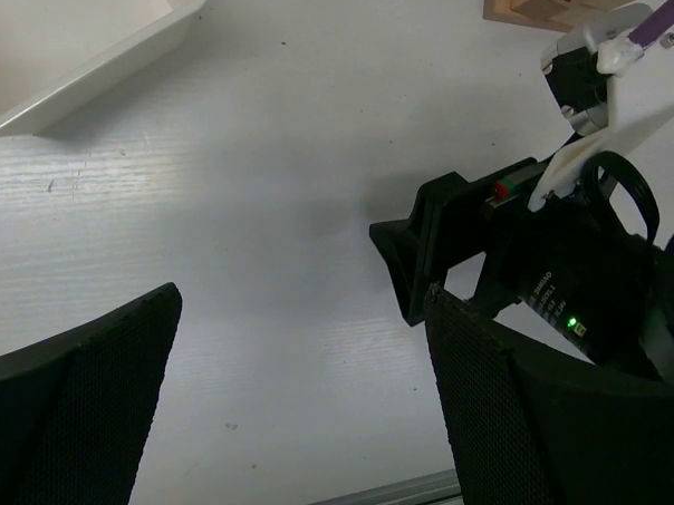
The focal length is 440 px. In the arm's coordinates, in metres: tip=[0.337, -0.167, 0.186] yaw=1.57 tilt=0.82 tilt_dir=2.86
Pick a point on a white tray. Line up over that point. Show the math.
White tray: at (50, 37)
Going straight down, the gripper lands at: (242, 241)
Offset right in the picture: about -0.116 m
Offset up in the picture: about 0.128 m
Picture right, in the arm's axes = (cos(yaw), sin(yaw)) = (cos(1.57), sin(1.57)) = (0.001, 1.000)
Picture up, in the arm's axes = (-sin(yaw), cos(yaw)) = (-1.000, 0.001)
Move = offset right * picture right + offset up * picture up = -0.116 * (0.001, 1.000) + 0.128 * (-1.000, 0.001) = (-0.128, -0.116) m
Target = tip + move = (0.337, -0.167) + (-0.128, -0.116) = (0.209, -0.283) m
Distance to move = sqrt((-0.128)^2 + (-0.116)^2) = 0.173 m
Already lined up (within 0.02 m)? 0.173 >= 0.02, so no
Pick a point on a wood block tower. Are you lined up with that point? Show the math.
Wood block tower: at (556, 0)
Going straight down, the gripper lands at: (242, 241)
Offset right in the picture: about 0.213 m
Offset up in the picture: about 0.169 m
Picture right, in the arm's axes = (cos(yaw), sin(yaw)) = (cos(1.57), sin(1.57)) = (0.001, 1.000)
Picture up, in the arm's axes = (-sin(yaw), cos(yaw)) = (-1.000, 0.001)
Move = offset right * picture right + offset up * picture up = 0.213 * (0.001, 1.000) + 0.169 * (-1.000, 0.001) = (-0.169, 0.213) m
Target = tip + move = (0.337, -0.167) + (-0.169, 0.213) = (0.168, 0.046) m
Distance to move = sqrt((-0.169)^2 + 0.213^2) = 0.272 m
Lined up (within 0.02 m)? 0.272 >= 0.02, so no
